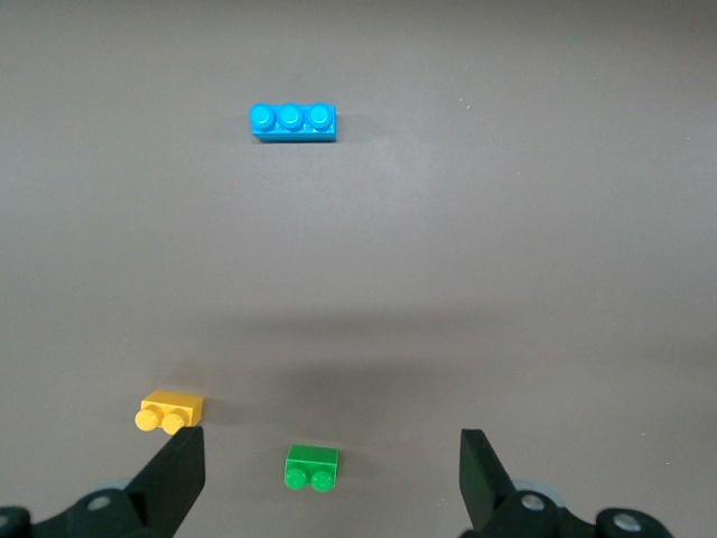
Estimate the distance from the camera to the spot at pixel x=14, y=170.
Answer:
Maybe 52.6 cm.
Depth to the spot at pixel x=651, y=113, please.
Answer:
Looks like 52.5 cm.
What's the camera depth reading for the spot at pixel x=610, y=463?
Answer:
Approximately 57.4 cm.
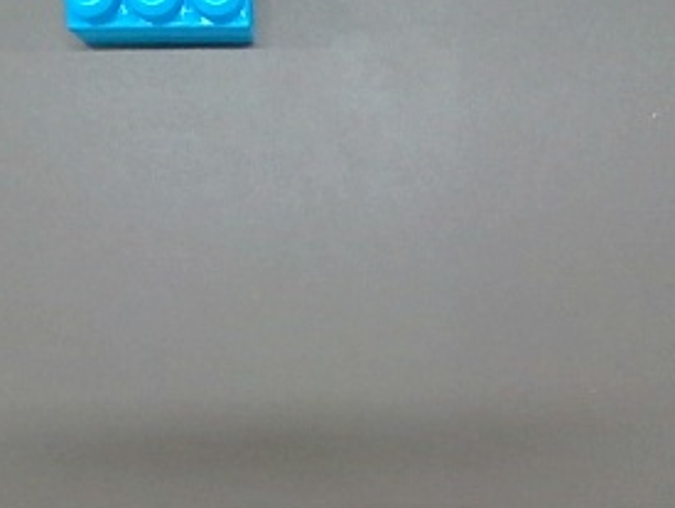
Estimate the distance from the camera to the spot at pixel x=501, y=254.
Answer:
Maybe 54.3 cm.
Depth to the spot at pixel x=555, y=442, please.
Answer:
Looks like 54.7 cm.
What's the camera depth reading for the spot at pixel x=354, y=332?
Answer:
Approximately 54.1 cm.
